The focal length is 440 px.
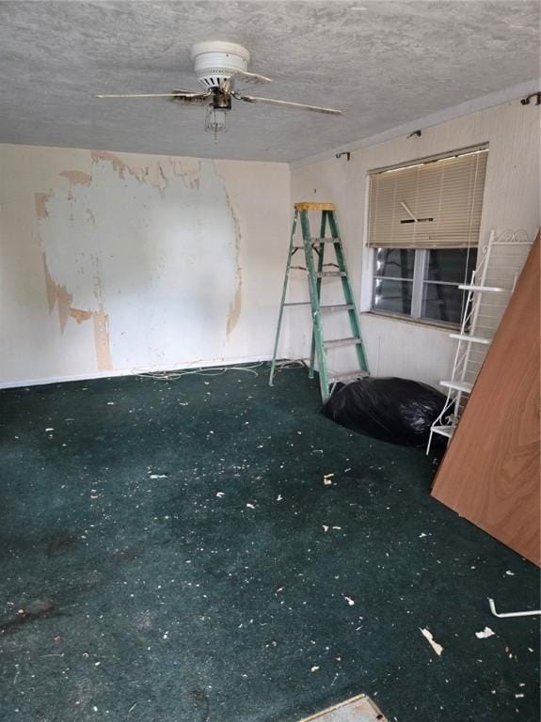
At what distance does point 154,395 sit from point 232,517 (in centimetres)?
218

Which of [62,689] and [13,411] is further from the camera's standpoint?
[13,411]

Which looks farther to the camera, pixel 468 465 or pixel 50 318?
pixel 50 318

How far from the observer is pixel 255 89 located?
101 inches

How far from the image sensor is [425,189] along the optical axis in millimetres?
3406

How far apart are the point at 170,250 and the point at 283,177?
157 cm

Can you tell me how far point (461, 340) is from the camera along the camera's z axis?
3.06 metres

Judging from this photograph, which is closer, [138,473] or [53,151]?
[138,473]

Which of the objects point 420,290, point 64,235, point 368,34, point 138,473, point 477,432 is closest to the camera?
point 368,34

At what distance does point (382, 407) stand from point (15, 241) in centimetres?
373

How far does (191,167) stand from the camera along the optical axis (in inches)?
185

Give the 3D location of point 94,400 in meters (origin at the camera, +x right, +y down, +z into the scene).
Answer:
(-1.65, 0.37, 4.14)

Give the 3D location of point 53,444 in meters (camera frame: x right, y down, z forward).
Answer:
(-1.58, 0.60, 3.20)

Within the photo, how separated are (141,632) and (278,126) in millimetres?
3342

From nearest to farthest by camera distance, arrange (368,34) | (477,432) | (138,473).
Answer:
(368,34) → (477,432) → (138,473)

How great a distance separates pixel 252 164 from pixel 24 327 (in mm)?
2980

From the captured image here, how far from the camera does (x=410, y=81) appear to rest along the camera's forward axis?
2.46m

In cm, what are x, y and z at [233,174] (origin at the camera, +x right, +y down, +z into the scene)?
(-41, -207, 488)

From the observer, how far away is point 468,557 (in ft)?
6.64

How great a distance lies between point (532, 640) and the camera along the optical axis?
5.23ft

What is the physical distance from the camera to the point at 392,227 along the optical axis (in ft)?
12.4

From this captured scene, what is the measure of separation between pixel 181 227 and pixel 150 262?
0.52 metres

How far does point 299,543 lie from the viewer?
2.13m
